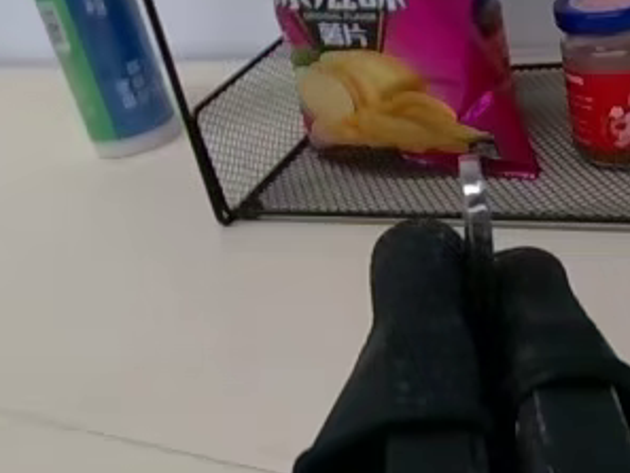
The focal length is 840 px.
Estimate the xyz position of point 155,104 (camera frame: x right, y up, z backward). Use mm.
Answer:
(-106, 88, -569)

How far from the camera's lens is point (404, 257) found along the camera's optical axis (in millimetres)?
84

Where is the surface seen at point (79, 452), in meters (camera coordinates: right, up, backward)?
(-0.089, -0.083, -0.325)

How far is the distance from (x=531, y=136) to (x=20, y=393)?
28.8cm

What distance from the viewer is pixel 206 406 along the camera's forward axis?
329 millimetres

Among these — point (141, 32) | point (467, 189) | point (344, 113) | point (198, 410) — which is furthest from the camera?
point (141, 32)

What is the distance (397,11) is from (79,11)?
0.247 meters

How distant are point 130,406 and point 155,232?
0.472ft

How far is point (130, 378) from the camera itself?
35.7 cm

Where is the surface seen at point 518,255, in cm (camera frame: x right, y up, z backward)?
(2.3, -0.2, -9.1)

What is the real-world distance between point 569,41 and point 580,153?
0.206ft

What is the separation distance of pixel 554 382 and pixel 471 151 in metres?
0.356

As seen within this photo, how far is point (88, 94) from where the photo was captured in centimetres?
55.4

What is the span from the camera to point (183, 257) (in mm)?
435

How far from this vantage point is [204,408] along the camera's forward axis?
12.93 inches

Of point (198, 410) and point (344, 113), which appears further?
point (344, 113)

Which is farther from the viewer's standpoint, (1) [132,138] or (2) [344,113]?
(1) [132,138]

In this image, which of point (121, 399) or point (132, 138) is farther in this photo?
point (132, 138)

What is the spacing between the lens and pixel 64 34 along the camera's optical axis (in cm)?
53.4

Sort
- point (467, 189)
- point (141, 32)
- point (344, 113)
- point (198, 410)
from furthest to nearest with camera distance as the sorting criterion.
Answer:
point (141, 32)
point (344, 113)
point (198, 410)
point (467, 189)

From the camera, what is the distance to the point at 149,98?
0.564 metres

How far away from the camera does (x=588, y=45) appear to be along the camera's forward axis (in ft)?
1.220

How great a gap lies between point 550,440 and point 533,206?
0.340 metres
